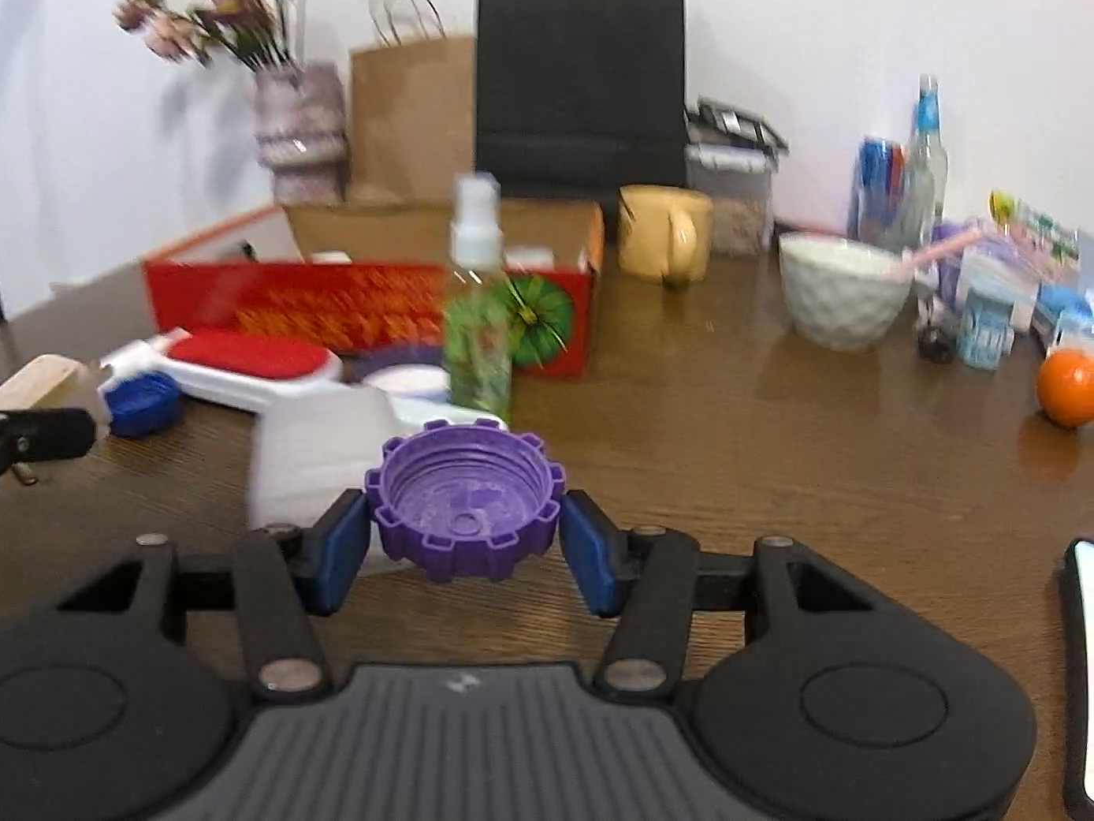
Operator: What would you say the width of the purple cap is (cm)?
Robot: 4.7 centimeters.
